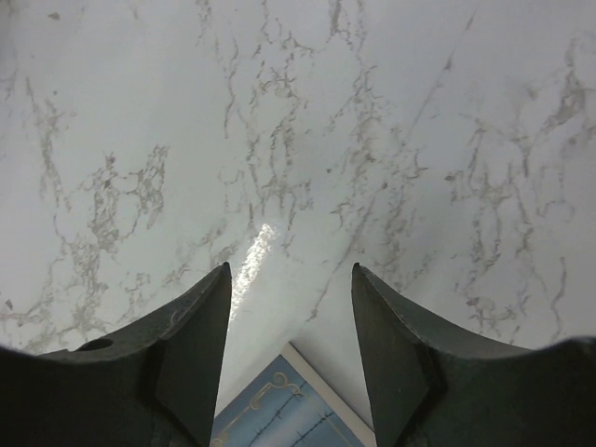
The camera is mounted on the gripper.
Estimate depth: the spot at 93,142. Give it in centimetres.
28.0 centimetres
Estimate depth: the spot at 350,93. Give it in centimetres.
23.5 centimetres
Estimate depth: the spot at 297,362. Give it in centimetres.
22.4 centimetres
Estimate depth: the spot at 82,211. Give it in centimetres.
28.2 centimetres
